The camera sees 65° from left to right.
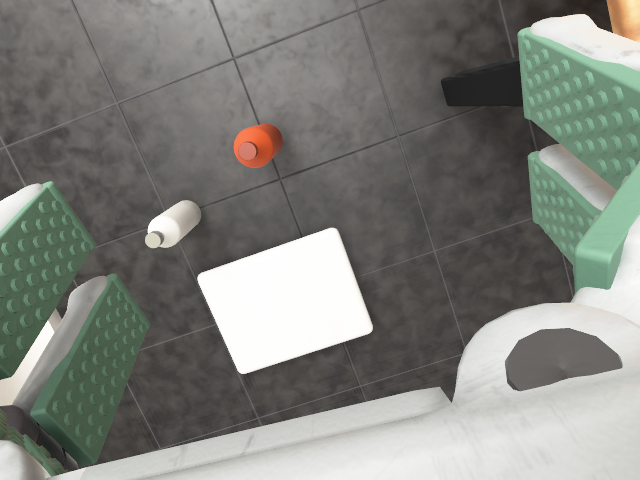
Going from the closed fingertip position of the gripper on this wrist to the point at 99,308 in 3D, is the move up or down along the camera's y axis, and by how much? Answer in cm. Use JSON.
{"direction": "down", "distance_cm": 2.8}

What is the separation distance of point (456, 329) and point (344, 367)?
0.315 metres

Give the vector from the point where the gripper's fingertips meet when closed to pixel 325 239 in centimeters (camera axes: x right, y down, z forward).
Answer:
(1.7, 0.9, 109.4)

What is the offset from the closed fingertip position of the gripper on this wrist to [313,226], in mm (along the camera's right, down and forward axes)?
(-12, -23, 1122)

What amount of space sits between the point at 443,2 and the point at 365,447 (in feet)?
4.062

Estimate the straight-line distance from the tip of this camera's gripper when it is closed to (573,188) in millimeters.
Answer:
62

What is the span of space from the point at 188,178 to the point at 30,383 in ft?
3.799

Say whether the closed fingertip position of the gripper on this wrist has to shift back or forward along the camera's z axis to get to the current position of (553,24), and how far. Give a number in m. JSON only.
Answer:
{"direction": "back", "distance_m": 0.029}

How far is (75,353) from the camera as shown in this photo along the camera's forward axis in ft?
0.375

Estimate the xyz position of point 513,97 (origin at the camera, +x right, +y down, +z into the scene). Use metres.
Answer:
(0.287, -0.211, 0.742)

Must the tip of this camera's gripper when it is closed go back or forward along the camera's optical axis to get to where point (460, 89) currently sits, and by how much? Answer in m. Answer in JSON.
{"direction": "forward", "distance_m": 0.879}

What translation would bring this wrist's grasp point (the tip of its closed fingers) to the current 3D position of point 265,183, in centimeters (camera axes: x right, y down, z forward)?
(-12.9, -12.8, 109.5)

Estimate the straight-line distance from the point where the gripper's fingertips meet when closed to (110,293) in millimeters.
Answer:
58

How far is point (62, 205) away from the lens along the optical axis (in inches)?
4.85

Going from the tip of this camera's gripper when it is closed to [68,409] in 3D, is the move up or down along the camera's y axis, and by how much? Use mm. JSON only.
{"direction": "down", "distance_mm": 47}

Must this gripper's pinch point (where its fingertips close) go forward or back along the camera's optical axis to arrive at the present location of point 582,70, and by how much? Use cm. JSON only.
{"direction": "back", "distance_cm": 4.3}

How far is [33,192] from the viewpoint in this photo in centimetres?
11.7

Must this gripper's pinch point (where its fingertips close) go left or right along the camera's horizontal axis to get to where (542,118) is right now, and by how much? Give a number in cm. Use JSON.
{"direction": "right", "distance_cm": 5.2}

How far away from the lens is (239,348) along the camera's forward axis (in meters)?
1.301

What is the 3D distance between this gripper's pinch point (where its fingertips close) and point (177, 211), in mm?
1035
